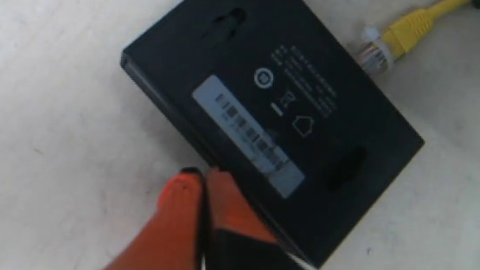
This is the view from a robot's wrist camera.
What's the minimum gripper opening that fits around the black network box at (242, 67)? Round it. approximately 6 centimeters
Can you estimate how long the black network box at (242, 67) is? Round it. approximately 8 centimeters
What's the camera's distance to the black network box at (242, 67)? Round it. approximately 13 centimeters
